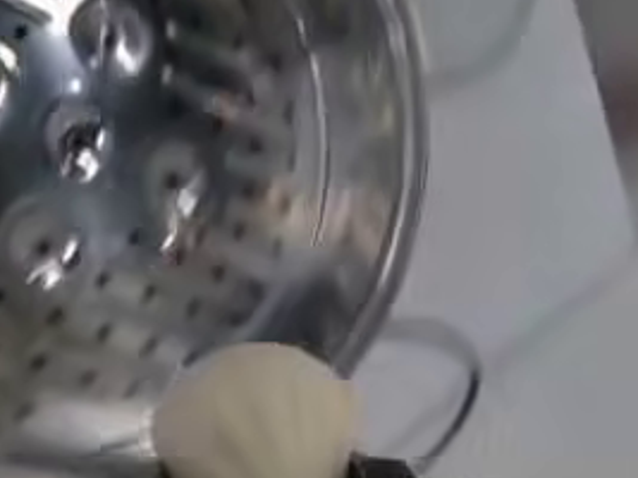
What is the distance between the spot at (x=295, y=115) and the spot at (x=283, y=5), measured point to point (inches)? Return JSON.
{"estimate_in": 2.2}
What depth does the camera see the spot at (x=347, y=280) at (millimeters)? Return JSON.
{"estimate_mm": 387}
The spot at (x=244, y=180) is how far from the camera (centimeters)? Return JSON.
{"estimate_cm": 41.2}
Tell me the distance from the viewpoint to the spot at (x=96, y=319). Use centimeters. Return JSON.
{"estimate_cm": 36.4}
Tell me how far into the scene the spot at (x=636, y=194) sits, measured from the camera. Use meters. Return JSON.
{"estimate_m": 0.964}
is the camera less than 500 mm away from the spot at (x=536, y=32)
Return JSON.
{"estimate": false}
